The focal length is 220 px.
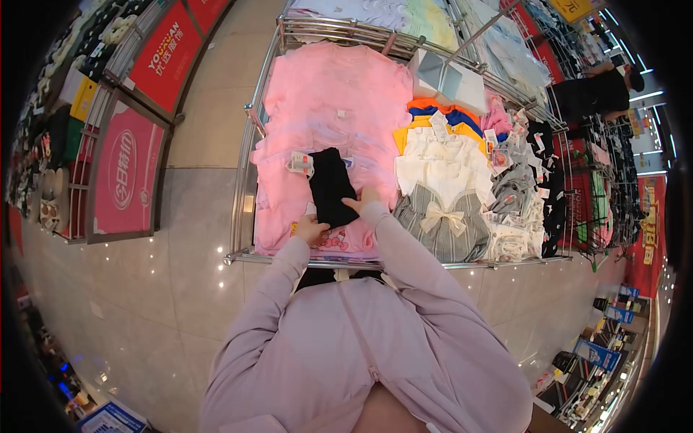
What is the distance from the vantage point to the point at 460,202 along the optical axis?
2.115ft

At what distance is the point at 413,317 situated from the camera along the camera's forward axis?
1.025 feet

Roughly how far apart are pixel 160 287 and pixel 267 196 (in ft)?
4.62

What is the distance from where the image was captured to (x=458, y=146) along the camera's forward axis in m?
0.65

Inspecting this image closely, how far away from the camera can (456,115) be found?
25.23 inches

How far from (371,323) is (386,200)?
35.9 centimetres

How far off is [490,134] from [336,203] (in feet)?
2.12

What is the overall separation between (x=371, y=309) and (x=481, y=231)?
522mm

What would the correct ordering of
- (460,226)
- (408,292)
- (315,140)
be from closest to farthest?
1. (408,292)
2. (315,140)
3. (460,226)

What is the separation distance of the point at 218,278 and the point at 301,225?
1164 mm

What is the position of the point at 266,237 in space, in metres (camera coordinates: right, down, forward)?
(-0.211, 0.051, 0.566)

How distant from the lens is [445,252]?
654 mm

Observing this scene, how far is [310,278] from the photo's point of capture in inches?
48.63

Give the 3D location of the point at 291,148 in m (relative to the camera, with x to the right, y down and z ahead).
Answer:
(-0.144, -0.186, 0.564)

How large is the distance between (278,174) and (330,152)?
0.15 meters

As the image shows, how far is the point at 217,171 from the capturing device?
4.335ft

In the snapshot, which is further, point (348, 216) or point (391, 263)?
point (348, 216)

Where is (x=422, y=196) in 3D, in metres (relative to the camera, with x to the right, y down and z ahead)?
(0.229, -0.063, 0.632)

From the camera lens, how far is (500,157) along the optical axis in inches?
25.57

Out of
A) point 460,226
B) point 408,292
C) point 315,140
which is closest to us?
point 408,292

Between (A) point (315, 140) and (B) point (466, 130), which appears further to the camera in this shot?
(B) point (466, 130)

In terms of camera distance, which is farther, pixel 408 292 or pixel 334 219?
pixel 334 219

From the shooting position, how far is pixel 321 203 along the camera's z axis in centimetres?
56.1
